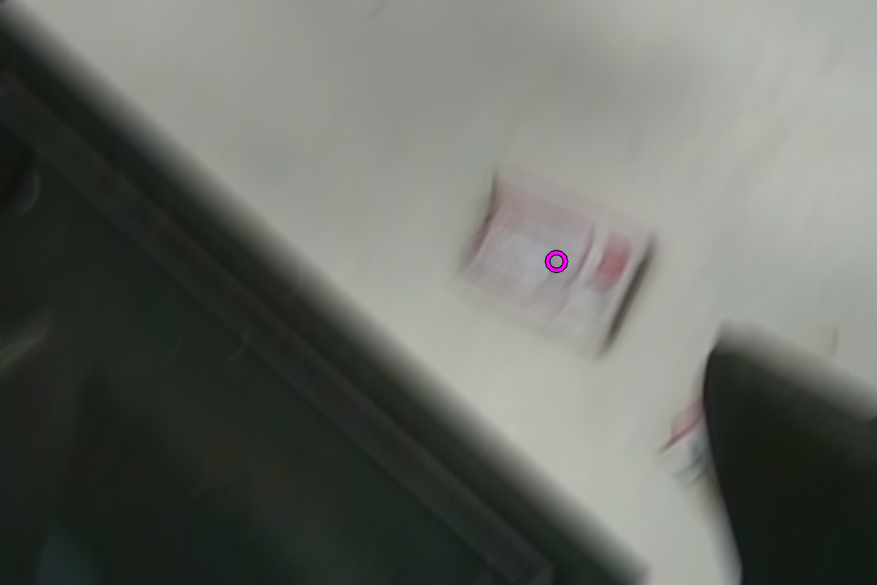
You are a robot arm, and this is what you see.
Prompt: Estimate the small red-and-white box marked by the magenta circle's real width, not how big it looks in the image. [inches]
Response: around 1.6 in

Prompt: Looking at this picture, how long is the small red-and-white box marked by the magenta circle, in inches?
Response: around 2.5 in

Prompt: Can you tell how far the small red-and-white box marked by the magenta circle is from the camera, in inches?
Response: around 16.0 in

